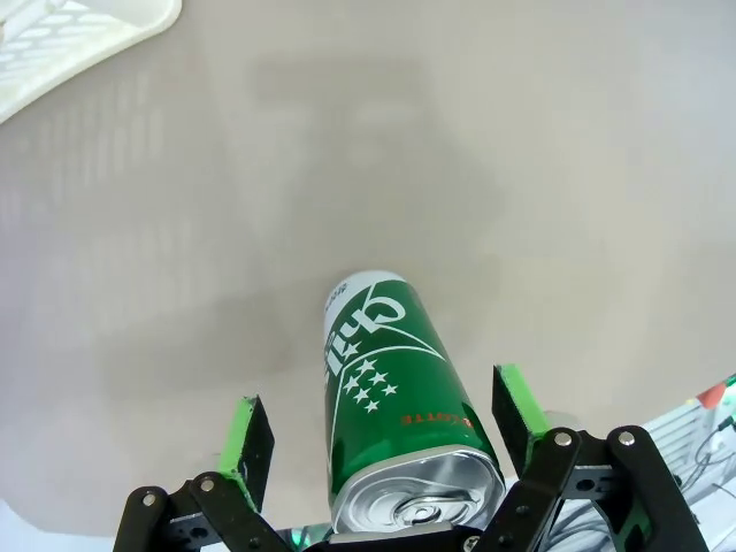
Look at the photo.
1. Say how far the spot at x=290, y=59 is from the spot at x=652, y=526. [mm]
223 mm
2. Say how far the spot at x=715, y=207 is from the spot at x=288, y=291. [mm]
308 mm
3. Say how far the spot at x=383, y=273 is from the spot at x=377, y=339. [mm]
70 mm
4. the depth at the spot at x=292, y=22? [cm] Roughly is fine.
17 cm
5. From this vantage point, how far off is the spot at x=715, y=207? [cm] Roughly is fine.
23 cm
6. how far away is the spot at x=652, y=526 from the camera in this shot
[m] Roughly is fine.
0.07 m
